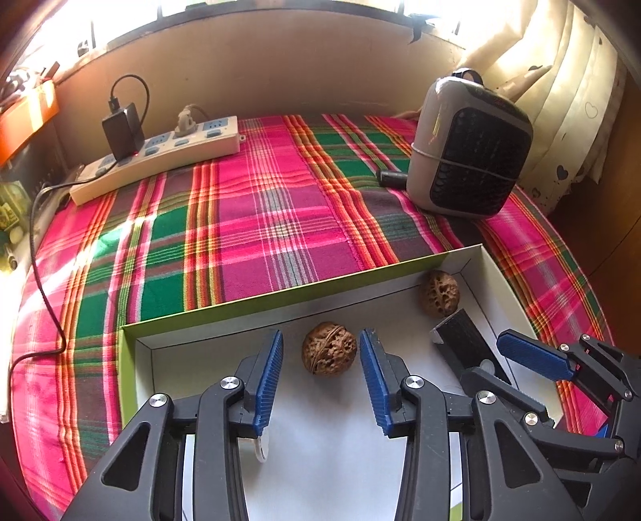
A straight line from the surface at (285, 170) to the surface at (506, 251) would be 25.3cm long.
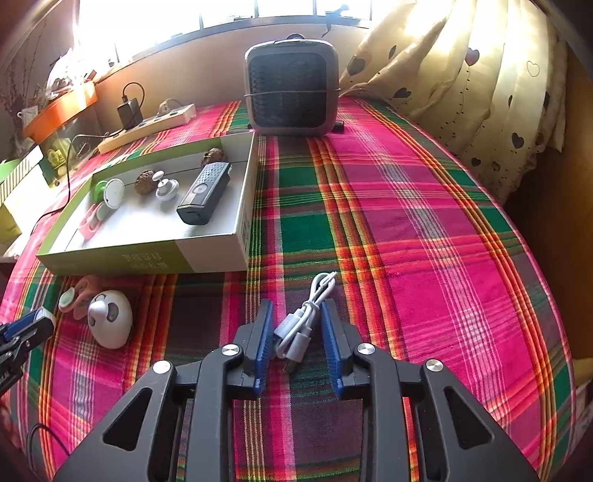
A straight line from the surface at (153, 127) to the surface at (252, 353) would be 49.5cm long.
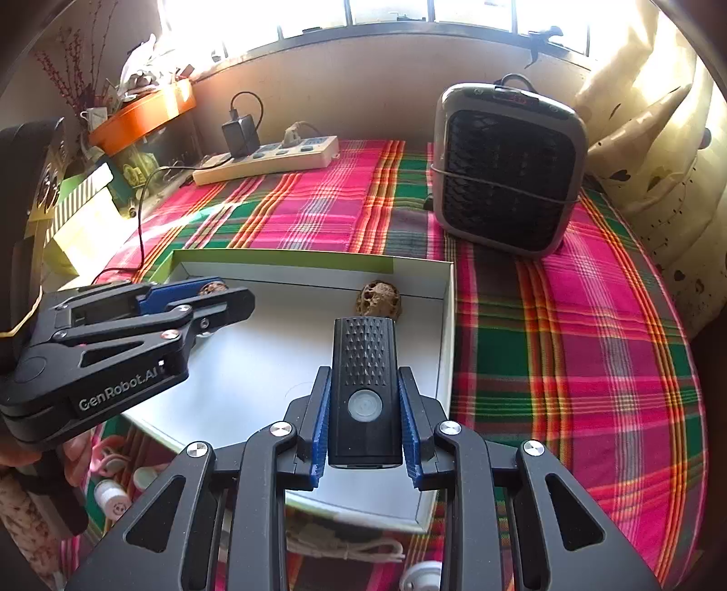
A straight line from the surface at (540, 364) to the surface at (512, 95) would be 18.1cm long.
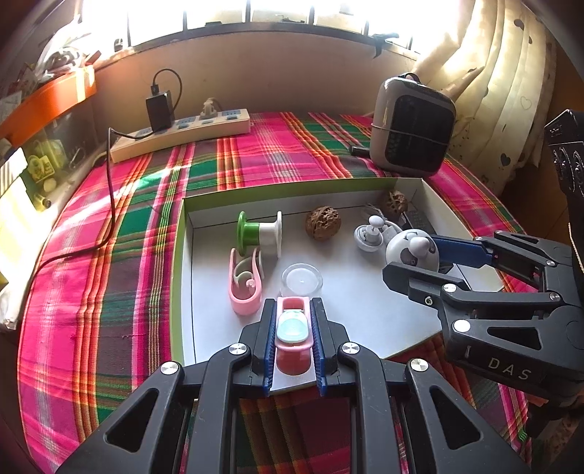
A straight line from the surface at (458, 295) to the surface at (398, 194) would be 13.8cm long.
